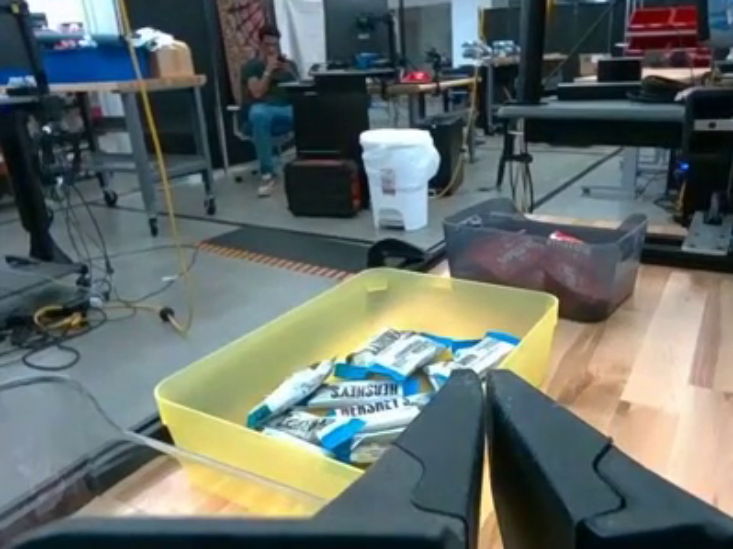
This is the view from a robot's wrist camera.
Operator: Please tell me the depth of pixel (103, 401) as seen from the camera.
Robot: The camera is 2255 mm from pixel (103, 401).
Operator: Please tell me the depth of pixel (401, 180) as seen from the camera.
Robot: The camera is 3929 mm from pixel (401, 180).
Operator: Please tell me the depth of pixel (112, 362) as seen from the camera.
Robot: The camera is 2546 mm from pixel (112, 362).
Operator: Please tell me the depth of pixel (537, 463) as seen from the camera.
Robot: The camera is 68 mm from pixel (537, 463).
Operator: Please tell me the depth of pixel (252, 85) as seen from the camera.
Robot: The camera is 4677 mm from pixel (252, 85).
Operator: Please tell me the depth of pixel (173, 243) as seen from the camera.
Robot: The camera is 4097 mm from pixel (173, 243).
